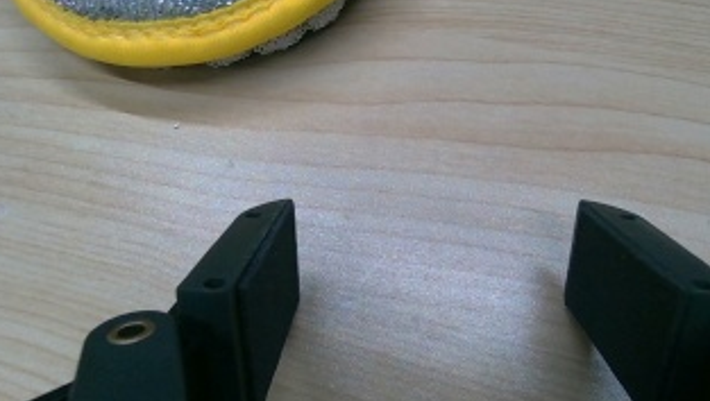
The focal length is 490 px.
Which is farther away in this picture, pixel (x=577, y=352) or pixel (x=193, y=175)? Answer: pixel (x=193, y=175)
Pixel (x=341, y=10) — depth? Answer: 15.5cm
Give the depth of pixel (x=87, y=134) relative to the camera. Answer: 13.6cm
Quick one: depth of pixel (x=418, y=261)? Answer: 11.2cm
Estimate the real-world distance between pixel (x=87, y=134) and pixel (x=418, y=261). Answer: 9.4cm
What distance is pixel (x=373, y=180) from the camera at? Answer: 12.4cm
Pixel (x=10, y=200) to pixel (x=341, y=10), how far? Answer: 10.4cm
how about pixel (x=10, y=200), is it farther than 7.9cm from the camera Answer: yes
